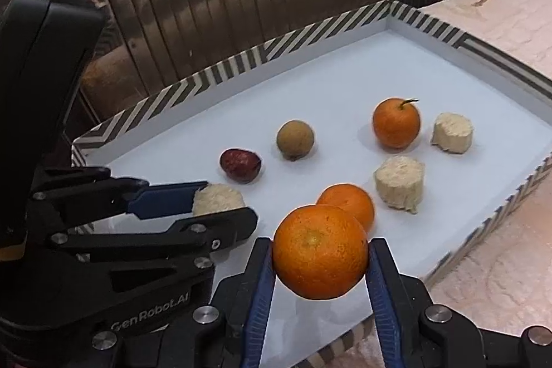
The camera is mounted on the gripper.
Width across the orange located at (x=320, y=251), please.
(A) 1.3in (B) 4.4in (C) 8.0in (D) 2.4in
A
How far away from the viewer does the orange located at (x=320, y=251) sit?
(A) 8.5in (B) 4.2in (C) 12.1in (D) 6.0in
B
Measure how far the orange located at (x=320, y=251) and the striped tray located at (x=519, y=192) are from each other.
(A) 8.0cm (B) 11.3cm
B
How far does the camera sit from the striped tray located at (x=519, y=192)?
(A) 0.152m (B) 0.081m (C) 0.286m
A
